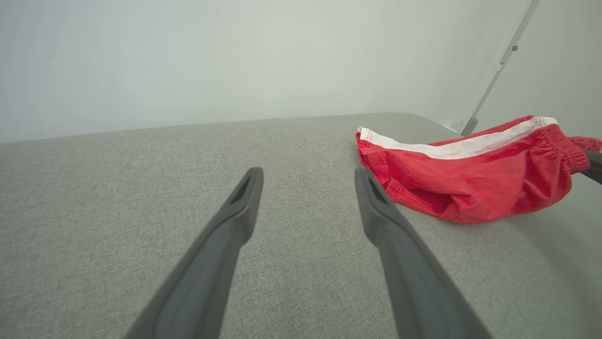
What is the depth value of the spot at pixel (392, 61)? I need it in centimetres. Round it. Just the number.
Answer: 61
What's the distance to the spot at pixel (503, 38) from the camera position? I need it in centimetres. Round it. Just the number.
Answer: 74
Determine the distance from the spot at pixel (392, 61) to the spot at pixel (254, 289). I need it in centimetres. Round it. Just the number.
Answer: 64
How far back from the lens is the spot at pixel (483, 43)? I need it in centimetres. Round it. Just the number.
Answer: 71
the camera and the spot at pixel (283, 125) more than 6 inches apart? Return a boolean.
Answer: true
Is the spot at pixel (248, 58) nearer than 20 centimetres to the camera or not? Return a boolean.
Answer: false
